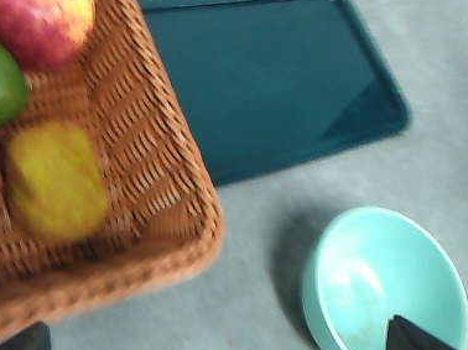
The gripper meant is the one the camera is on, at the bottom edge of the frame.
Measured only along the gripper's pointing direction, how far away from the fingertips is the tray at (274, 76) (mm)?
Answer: 378 mm
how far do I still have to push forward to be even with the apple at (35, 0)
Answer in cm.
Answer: 24 cm
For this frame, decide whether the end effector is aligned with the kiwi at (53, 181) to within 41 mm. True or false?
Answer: false
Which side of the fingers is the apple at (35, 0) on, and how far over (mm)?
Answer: left 108 mm
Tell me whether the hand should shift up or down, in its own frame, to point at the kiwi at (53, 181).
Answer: down
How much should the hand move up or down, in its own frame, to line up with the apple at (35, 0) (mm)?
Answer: up 65 mm
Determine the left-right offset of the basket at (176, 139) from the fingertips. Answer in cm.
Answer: left 3 cm
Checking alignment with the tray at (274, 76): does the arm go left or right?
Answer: right
